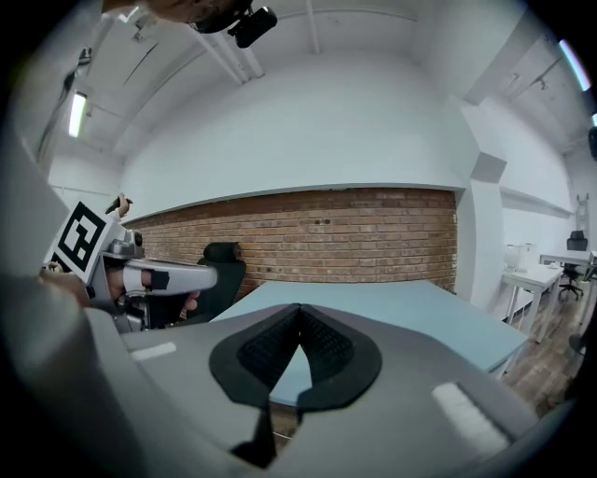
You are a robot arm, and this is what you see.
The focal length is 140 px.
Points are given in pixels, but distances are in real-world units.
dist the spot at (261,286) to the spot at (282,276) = 6.9 inches.
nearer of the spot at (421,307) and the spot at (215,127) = The spot at (421,307).
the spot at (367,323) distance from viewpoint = 2.8 inches.
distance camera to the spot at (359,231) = 36.3 inches.
